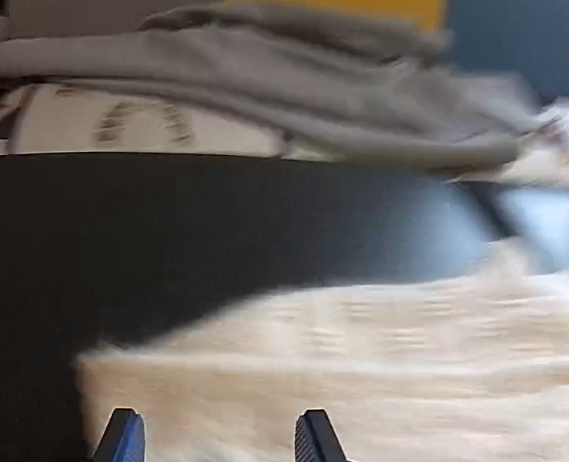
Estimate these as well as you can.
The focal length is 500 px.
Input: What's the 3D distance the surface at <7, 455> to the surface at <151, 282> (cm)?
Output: ~11.2 centimeters
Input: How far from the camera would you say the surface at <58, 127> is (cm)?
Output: Looks like 53.5 centimeters.
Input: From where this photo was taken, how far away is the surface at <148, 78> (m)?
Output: It's about 0.612 meters away.
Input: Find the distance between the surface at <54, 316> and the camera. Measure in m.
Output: Looks like 0.213 meters.
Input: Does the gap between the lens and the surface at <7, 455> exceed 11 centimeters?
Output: yes
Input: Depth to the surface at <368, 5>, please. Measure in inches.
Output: 31.5 inches, roughly.
